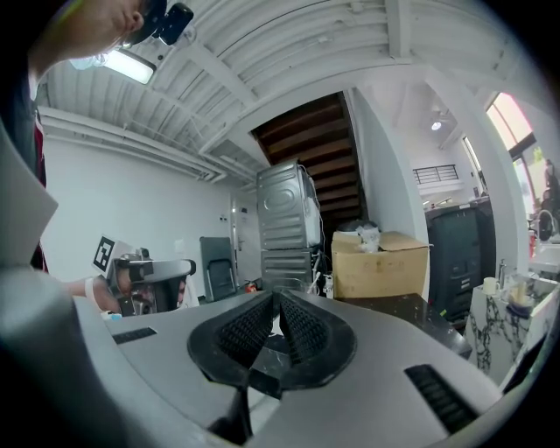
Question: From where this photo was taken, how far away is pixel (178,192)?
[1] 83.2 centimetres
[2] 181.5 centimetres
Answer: [2]

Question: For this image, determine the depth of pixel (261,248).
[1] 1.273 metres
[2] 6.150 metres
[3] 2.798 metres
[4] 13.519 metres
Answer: [1]

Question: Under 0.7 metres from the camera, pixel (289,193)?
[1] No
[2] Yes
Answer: [1]

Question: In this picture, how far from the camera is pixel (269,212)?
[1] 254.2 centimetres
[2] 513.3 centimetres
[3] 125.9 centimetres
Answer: [3]

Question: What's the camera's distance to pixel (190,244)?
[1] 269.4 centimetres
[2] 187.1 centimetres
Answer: [2]

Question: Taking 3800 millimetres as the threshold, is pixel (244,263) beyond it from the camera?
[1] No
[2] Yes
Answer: [1]

